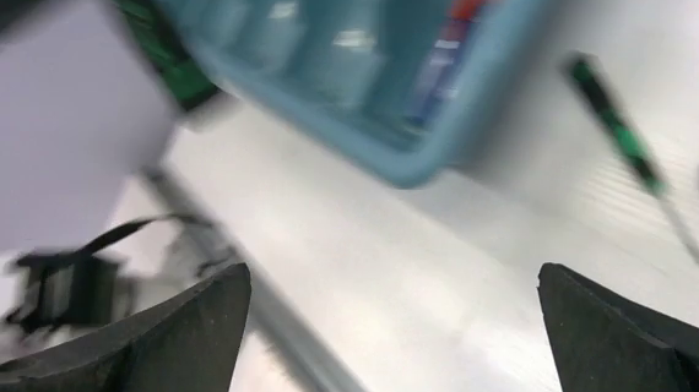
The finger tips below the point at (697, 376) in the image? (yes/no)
No.
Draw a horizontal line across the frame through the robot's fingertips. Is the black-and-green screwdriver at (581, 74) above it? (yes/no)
Yes.
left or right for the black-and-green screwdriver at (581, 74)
Right.
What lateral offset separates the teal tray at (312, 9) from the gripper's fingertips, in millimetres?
Left by 73 mm.
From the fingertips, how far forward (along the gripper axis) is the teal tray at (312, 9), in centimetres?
33.9 cm.
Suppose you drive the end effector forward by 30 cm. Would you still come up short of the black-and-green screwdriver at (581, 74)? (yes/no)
No.
